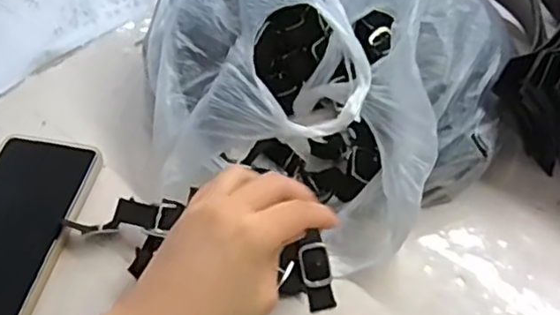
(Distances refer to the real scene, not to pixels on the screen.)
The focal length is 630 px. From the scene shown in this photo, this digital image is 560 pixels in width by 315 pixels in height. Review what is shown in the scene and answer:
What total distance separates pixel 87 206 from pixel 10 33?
0.655ft

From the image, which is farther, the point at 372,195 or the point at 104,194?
the point at 104,194

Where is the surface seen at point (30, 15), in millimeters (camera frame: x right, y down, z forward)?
(-219, -125, 540)

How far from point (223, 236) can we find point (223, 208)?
0.016 metres

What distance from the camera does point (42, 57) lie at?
507mm

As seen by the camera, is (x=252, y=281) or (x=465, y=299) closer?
(x=252, y=281)

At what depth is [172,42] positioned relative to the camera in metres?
0.416

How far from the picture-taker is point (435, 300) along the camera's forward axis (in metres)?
0.376

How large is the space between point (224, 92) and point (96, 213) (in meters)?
0.123

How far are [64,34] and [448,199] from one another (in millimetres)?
340

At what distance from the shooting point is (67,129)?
1.545ft

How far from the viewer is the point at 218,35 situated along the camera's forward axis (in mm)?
415

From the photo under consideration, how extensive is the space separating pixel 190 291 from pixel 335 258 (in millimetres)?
131

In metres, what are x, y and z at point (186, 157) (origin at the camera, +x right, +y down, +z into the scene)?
(-0.060, 0.000, 0.401)

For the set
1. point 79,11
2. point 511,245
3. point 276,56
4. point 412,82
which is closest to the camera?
point 412,82

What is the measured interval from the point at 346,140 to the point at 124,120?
16.9 centimetres

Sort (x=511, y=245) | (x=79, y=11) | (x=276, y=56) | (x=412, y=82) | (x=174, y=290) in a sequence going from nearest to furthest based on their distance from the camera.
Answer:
(x=174, y=290), (x=412, y=82), (x=511, y=245), (x=276, y=56), (x=79, y=11)

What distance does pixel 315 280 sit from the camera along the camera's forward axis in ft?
1.252

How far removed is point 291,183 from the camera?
1.125ft

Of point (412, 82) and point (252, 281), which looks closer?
point (252, 281)

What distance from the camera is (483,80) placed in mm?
395

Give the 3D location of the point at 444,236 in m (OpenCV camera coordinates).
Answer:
(0.104, 0.050, 0.403)

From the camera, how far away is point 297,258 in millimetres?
383
